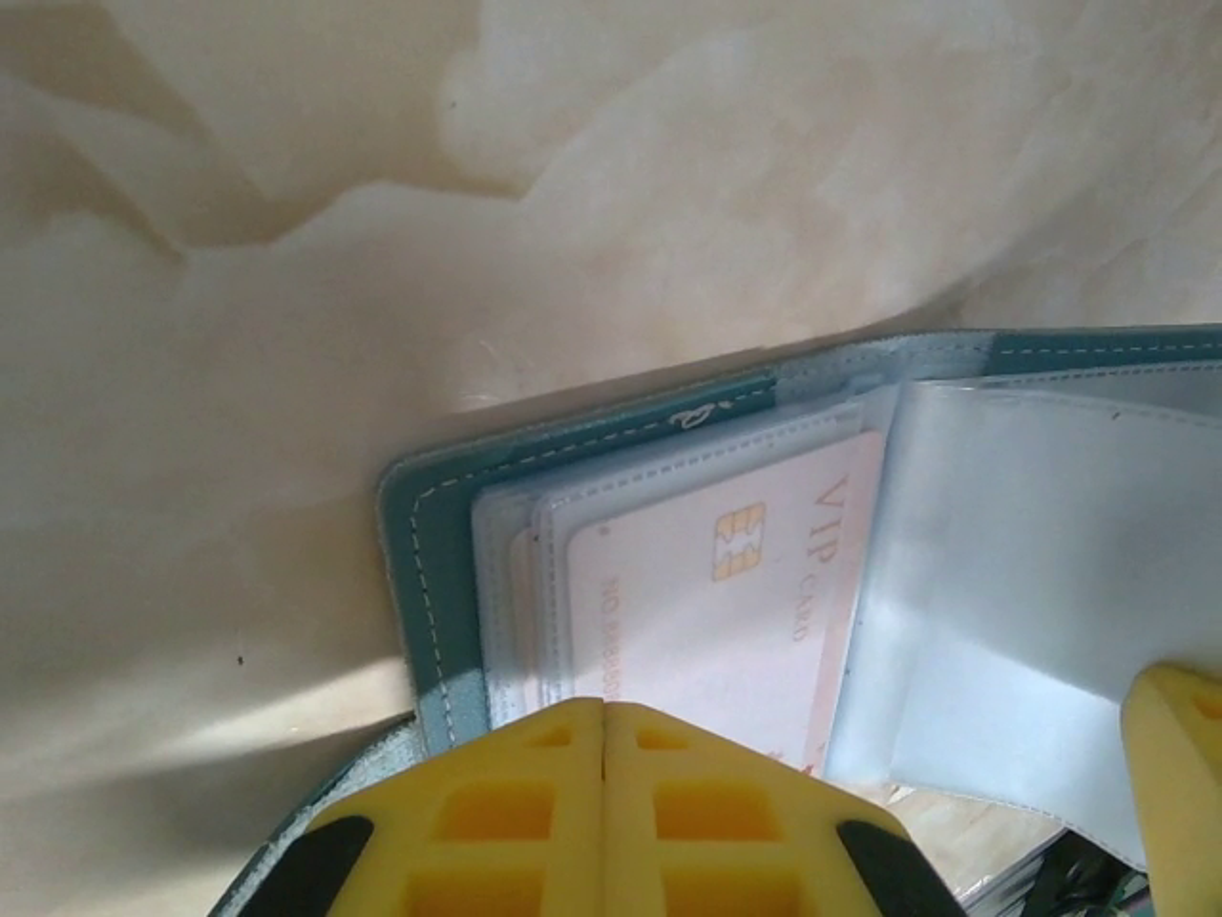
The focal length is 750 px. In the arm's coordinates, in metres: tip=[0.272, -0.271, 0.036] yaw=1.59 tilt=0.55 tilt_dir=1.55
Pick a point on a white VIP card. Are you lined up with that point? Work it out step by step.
White VIP card: pixel (715, 593)
Spot straight below the gripper: (563, 686)
Offset right in the image ≈ 0.025 m
Offset up in the image ≈ 0.007 m
Image right, in the arm's axes = (cos(yaw), sin(yaw)) = (cos(1.59), sin(1.59)) = (-0.019, 1.000)
Image up, in the arm's axes = (-sin(yaw), cos(yaw)) = (-1.000, -0.019)
Move = offset right * image right + offset up * image up = 0.025 * (-0.019, 1.000) + 0.007 * (-1.000, -0.019) = (-0.007, 0.025) m
New position = tip + move = (0.272, -0.271) + (-0.007, 0.025) = (0.265, -0.246) m
Distance to move = sqrt((-0.007)^2 + 0.025^2) = 0.026 m
Lined up (within 0.02 m)? 0.026 >= 0.02, so no
